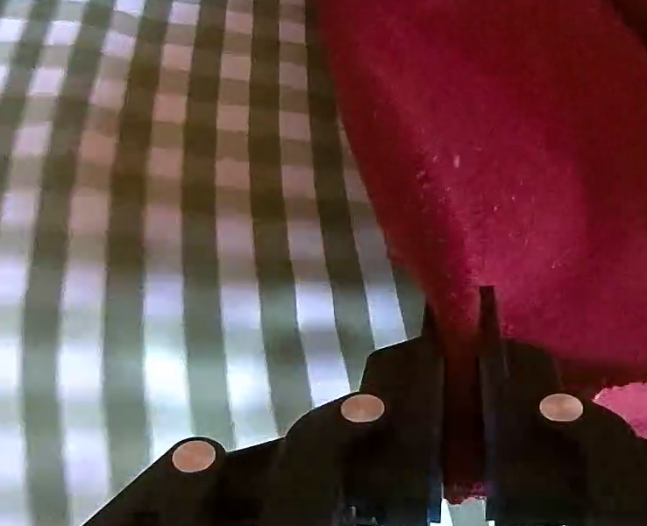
Input: The spot at (405, 435) and the spot at (10, 302): which is further from the camera?
Output: The spot at (10, 302).
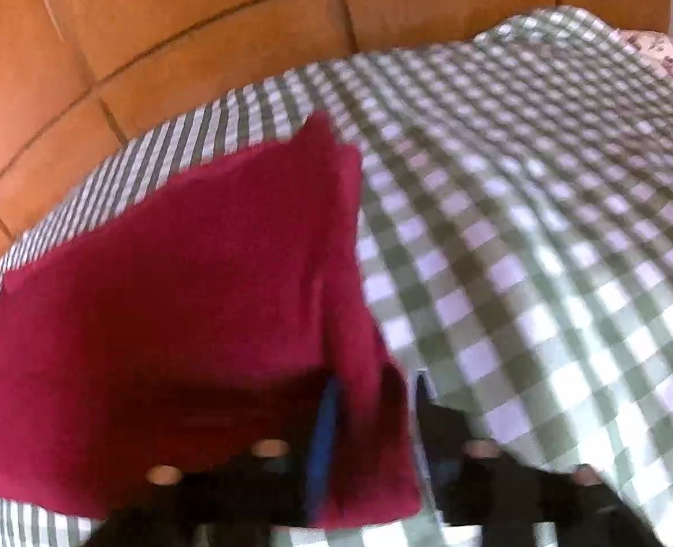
Input: The spot at (519, 54) and the spot at (473, 20): which is further from the camera?
Output: The spot at (473, 20).
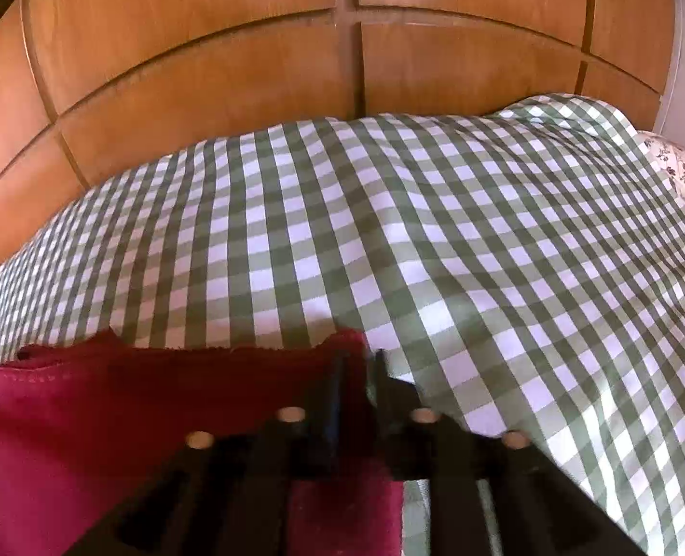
Input: The spot at (528, 85) and the spot at (193, 286): which is further from the camera?
Output: The spot at (528, 85).
